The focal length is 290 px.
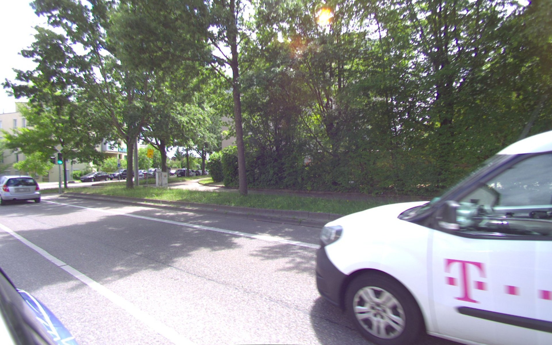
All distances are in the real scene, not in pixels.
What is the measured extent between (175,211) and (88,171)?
50.5m

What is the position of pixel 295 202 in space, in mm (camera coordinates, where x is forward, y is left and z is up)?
(9964, -814, -1037)

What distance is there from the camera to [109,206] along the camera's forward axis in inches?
586

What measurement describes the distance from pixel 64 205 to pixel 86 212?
16.0 feet

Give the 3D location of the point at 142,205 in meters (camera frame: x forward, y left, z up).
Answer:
(13.51, 6.07, -1.55)

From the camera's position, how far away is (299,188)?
14797 millimetres

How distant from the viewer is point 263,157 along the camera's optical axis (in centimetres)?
1764

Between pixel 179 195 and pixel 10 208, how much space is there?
9.00 meters

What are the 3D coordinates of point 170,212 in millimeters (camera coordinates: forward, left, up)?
(11472, 4057, -1613)

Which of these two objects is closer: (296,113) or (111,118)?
(296,113)

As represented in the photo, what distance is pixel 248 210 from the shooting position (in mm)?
9578

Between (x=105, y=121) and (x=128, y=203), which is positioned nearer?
(x=128, y=203)

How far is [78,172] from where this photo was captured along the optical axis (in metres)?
51.9

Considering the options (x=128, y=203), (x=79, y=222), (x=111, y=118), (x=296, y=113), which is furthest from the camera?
(x=111, y=118)

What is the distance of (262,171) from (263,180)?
1.86 ft

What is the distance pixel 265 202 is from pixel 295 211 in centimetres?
223

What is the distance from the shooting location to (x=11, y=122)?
50.5 meters

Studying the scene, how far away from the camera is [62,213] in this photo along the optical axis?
12.2 m

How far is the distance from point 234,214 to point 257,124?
1167 centimetres

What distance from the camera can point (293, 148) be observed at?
585 inches

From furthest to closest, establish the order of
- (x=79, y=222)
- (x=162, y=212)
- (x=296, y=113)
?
1. (x=296, y=113)
2. (x=162, y=212)
3. (x=79, y=222)

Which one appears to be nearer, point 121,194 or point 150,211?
point 150,211

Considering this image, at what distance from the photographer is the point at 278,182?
52.5ft
